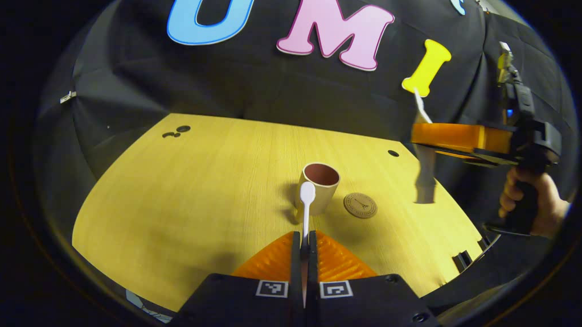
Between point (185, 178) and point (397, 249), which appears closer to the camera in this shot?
point (397, 249)

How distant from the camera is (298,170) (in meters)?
0.49

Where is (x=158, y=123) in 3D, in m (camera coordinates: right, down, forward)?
(-0.528, -0.166, 0.561)

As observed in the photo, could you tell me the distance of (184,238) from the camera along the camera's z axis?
26.6cm

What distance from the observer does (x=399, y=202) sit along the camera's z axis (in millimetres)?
437

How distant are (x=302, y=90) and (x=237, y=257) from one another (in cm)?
58.1

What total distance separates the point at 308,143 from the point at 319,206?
0.33 m

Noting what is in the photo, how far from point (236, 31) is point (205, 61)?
15.3 centimetres

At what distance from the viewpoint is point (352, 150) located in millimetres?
635

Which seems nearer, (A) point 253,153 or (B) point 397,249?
(B) point 397,249

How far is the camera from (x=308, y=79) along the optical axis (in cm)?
54.9

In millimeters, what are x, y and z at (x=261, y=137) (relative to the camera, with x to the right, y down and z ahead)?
(-99, -96, 598)

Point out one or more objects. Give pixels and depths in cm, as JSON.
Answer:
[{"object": "desktop", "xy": [181, 189], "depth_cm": 35.8}]

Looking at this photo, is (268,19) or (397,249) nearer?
(397,249)

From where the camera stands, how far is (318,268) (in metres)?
0.08

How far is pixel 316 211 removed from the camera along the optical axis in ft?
1.17

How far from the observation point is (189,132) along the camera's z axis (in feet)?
1.80

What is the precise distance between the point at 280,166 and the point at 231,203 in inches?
7.36
